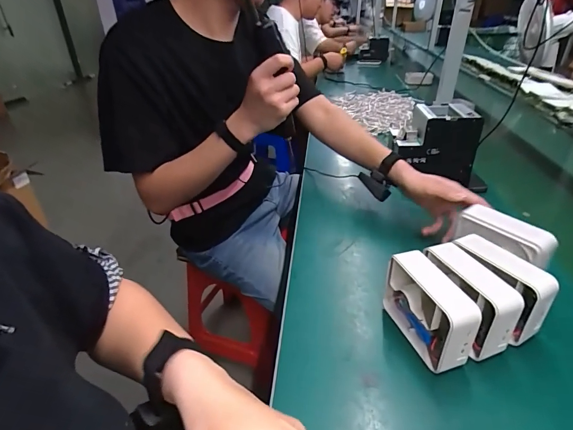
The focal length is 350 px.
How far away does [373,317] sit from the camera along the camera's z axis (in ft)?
1.644

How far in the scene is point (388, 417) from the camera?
385mm

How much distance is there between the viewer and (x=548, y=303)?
1.403 ft

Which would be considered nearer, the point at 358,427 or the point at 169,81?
the point at 358,427

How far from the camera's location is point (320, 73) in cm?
196.5

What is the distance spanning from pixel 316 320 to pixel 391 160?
1.166 ft

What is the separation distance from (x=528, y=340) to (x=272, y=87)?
20.28 inches

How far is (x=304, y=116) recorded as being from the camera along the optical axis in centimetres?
84.8

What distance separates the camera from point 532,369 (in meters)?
0.415

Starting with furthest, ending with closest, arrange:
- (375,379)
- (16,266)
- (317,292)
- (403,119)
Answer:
(403,119)
(317,292)
(375,379)
(16,266)

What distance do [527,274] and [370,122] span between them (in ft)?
2.913

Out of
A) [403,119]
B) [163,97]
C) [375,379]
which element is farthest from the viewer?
[403,119]

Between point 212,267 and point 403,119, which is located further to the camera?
point 403,119

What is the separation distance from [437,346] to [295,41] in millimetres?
1820

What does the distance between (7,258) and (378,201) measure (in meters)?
0.638

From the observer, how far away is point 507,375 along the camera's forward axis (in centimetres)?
41.5

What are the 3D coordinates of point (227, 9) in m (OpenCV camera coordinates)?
(-0.121, -0.425, 0.732)

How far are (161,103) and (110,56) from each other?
0.115 m

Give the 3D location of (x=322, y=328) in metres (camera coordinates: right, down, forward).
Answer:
(0.050, 0.157, 0.492)

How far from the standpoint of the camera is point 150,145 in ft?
2.189

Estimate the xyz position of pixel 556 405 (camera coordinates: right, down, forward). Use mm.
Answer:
(291, 206, 382)

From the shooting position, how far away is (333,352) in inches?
17.98

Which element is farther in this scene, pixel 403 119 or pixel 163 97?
pixel 403 119
